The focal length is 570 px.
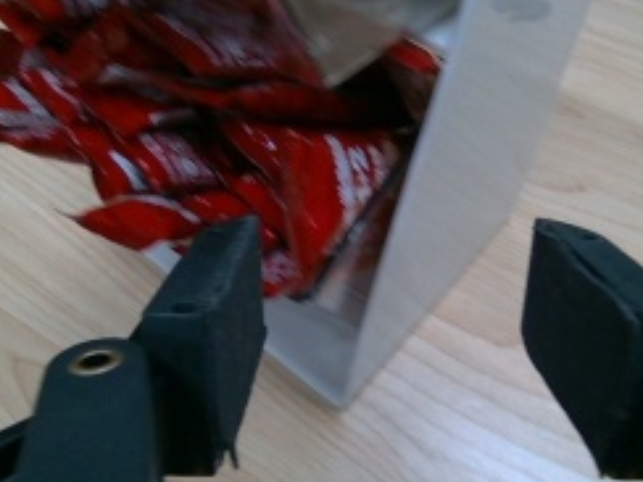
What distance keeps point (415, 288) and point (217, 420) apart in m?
0.13

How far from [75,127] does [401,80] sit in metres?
0.09

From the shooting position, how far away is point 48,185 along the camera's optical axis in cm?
28.1

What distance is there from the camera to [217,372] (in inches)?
2.95

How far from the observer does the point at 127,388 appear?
66 mm

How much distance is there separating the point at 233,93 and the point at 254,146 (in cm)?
1.3

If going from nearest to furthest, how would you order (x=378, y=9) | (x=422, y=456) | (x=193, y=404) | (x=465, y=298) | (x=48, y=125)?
(x=193, y=404)
(x=378, y=9)
(x=48, y=125)
(x=422, y=456)
(x=465, y=298)

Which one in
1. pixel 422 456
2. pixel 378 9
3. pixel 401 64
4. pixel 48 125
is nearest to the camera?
pixel 378 9

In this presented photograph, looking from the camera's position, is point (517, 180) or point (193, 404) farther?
point (517, 180)

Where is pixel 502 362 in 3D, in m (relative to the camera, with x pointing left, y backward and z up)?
(-0.069, -0.217, -0.047)

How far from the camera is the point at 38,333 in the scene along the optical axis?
22.7 centimetres

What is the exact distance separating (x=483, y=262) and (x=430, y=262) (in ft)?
0.20

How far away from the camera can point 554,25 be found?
16.7 cm

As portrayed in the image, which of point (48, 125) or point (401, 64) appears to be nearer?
point (401, 64)

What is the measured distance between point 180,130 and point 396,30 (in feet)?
0.21

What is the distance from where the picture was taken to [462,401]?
0.21m

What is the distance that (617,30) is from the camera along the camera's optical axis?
0.39m

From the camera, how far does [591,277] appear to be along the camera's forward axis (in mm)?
81

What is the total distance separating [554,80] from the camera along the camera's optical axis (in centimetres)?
19.9

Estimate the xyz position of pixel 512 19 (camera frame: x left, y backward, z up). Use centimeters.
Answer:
(-4.7, -13.8, 5.4)

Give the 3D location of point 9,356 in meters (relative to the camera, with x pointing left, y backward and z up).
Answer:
(0.117, -0.220, -0.044)

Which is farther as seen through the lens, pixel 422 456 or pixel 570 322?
pixel 422 456
